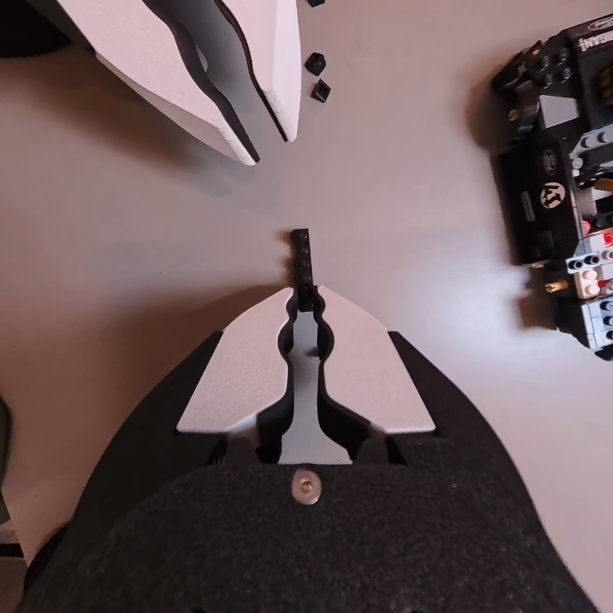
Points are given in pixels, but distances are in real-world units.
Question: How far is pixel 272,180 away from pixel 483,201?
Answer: Roughly 126 mm.

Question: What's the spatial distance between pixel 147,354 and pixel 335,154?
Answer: 173 mm

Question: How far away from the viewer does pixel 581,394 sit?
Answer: Maybe 163 mm.

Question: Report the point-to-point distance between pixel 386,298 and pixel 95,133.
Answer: Looks like 202 mm.

